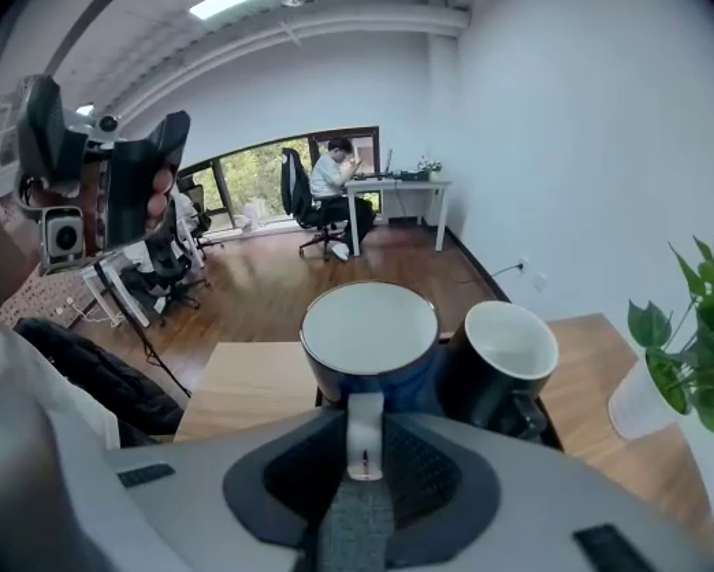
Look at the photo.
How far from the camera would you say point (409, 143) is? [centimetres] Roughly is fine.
Its depth is about 229 cm.
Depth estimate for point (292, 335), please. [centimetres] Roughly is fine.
The camera is 136 cm from point (292, 335).
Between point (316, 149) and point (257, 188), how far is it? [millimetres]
About 1096 mm apart.
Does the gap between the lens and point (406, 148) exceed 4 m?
no
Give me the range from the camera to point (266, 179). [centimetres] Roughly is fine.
About 283 cm from the camera.
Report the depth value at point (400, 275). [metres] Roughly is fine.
It's about 1.81 m away.
